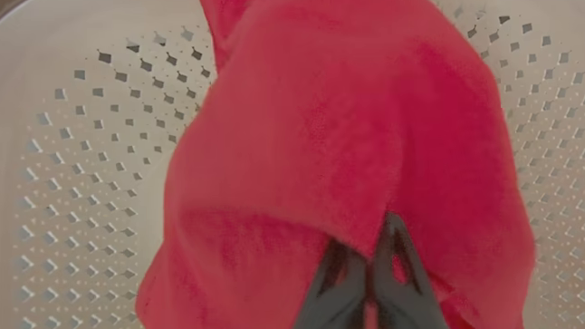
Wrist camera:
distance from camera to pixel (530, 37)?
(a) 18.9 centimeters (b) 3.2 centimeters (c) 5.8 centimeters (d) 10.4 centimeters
a
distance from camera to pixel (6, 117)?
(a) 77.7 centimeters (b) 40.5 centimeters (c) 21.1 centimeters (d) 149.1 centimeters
c
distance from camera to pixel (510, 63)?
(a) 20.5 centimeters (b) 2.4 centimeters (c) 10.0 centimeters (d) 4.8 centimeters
a
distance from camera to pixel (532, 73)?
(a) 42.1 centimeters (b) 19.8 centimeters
b
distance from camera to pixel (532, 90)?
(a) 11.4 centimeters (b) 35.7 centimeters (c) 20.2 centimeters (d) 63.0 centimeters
c
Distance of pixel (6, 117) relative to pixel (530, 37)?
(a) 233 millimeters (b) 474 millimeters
a
